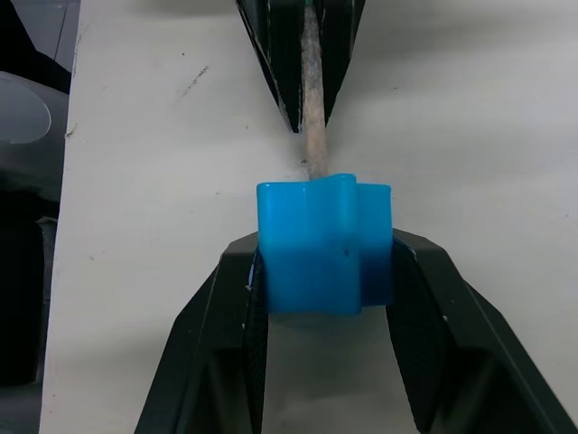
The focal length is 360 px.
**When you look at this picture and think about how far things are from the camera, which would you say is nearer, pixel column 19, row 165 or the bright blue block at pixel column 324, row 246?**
bright blue block at pixel column 324, row 246

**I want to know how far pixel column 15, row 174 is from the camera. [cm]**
26.1

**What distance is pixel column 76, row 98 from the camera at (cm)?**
12.0

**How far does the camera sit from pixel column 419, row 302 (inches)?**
2.7

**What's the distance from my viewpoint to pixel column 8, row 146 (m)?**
0.251

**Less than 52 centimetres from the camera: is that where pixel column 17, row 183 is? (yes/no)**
yes

